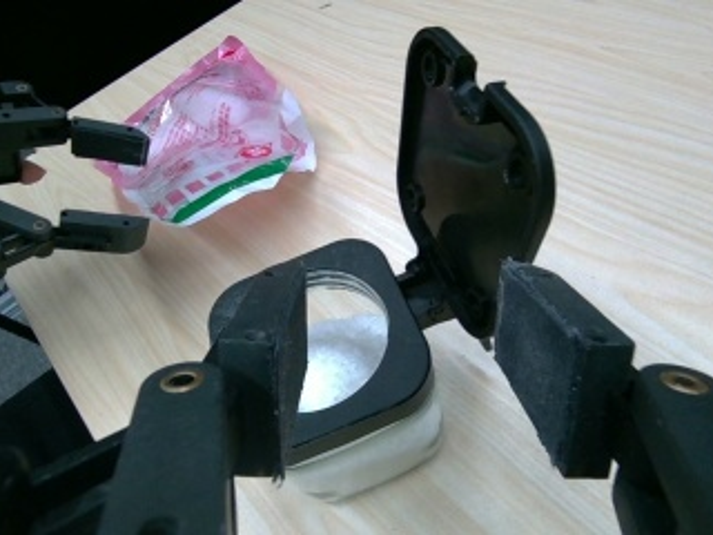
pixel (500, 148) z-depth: 112 mm
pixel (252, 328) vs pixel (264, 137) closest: Pixel (252, 328)
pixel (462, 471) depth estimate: 214 mm
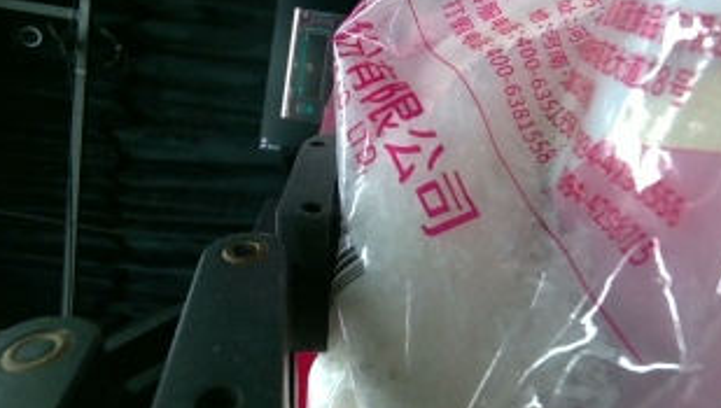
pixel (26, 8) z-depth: 2355 mm
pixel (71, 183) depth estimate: 2575 mm
